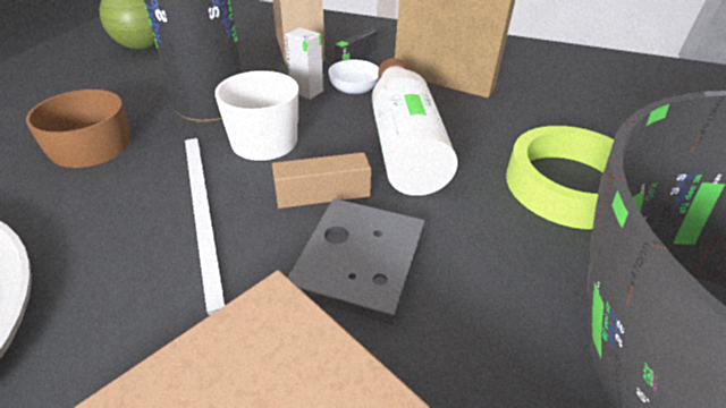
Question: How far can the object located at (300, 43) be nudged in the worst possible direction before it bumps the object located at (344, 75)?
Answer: 1 cm

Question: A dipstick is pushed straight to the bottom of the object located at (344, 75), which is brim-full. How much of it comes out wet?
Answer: 1 cm

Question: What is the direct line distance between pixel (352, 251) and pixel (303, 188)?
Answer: 6 cm

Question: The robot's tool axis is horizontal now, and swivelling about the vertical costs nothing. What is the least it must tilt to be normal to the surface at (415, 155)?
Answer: 0°

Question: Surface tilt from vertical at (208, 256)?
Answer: 90°

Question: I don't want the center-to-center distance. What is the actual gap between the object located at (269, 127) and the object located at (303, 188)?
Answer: 4 cm

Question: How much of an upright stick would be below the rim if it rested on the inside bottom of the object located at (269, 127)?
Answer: 4 cm

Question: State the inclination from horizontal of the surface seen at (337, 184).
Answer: 90°

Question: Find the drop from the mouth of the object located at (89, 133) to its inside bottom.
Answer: 3 cm

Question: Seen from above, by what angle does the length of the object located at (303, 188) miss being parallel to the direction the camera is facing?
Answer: 76°

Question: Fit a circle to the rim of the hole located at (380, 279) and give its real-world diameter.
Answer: 1 cm

